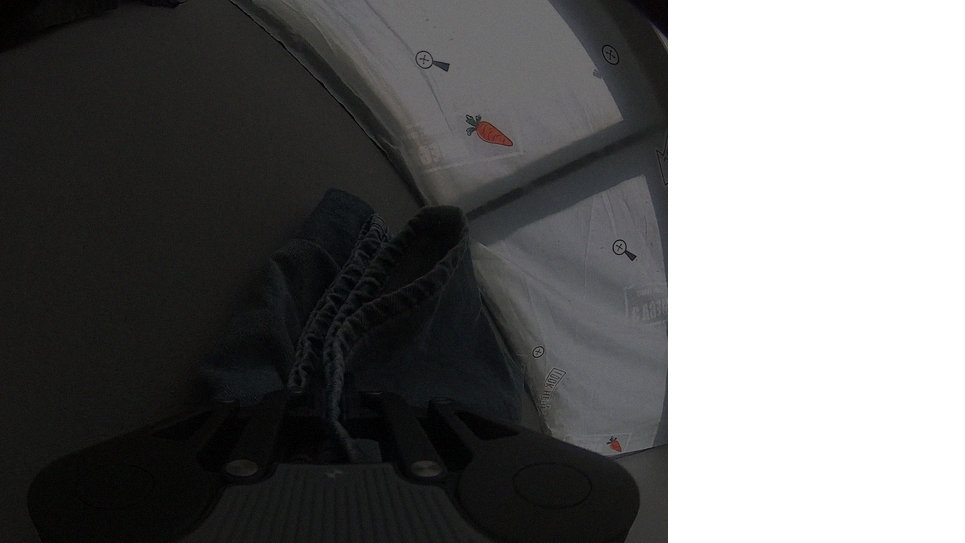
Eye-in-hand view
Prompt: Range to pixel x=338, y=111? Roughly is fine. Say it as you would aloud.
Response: Three hundred sixty-seven millimetres

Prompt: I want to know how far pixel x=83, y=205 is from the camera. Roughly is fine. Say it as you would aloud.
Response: One hundred twenty-six millimetres

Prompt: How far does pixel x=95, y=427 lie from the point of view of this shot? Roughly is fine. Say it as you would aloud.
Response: One hundred three millimetres

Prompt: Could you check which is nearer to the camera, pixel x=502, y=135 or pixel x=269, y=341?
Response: Pixel x=269, y=341

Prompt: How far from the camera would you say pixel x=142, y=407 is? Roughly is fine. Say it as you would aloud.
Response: One hundred twenty-four millimetres

